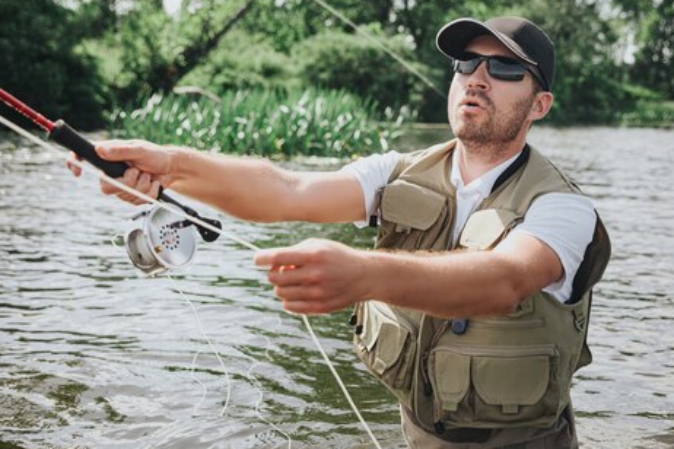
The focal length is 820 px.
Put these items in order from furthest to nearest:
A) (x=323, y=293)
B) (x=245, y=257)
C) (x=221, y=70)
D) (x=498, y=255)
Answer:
1. (x=221, y=70)
2. (x=245, y=257)
3. (x=498, y=255)
4. (x=323, y=293)

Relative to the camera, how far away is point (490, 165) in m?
2.82

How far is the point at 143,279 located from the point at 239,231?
7.57ft

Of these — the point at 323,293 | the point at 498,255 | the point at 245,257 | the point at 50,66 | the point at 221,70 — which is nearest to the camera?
the point at 323,293

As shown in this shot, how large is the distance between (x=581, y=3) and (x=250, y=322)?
60488 mm

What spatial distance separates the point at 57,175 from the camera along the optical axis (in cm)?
1498

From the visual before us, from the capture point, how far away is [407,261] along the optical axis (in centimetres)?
195

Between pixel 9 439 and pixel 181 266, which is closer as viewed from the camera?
pixel 181 266

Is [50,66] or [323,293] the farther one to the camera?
[50,66]

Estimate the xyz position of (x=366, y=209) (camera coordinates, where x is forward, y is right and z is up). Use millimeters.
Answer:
(2987, 109, 56)

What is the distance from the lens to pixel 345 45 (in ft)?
111

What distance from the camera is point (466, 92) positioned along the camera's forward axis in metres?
2.80

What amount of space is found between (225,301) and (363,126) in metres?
11.2

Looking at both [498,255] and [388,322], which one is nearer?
[498,255]

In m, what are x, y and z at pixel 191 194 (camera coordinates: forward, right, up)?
(2.85, -0.50, 0.10)

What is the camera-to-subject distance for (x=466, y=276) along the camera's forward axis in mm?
2027

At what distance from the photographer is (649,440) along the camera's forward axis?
4437 millimetres

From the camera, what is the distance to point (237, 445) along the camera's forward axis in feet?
14.0

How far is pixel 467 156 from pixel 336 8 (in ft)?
139

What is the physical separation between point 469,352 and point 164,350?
3.47m

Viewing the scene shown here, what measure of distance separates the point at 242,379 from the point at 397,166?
102 inches

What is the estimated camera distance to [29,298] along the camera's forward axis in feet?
22.3

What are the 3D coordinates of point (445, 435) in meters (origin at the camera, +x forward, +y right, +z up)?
(2.75, 0.36, -0.70)
